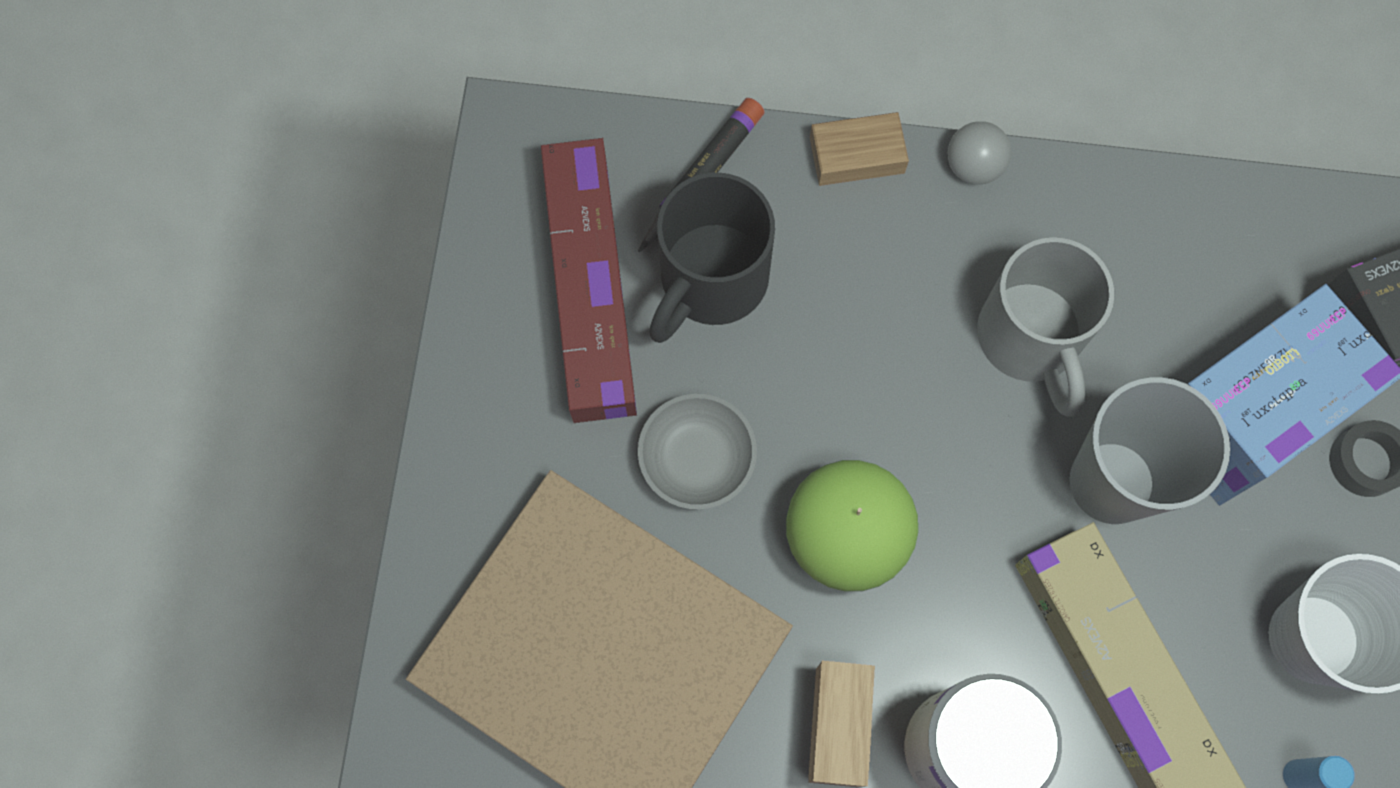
Give me the direct distance from the bowl located at (697, 451) to the point at (660, 253).
Answer: 132 millimeters.
The cup located at (1343, 626) and the point at (651, 31): which of them is farther from the lens?
Answer: The point at (651, 31).
What's the camera depth reading for the box located at (599, 648)?
Answer: 910 millimeters.
What's the z-distance of the bowl located at (697, 451) from the camera?
Answer: 965 millimeters.
Camera distance of the point at (1380, 443)?
Answer: 967 millimeters.
Between the cup located at (1343, 626) and the box located at (599, 648), how far is it?
Answer: 471 millimeters.
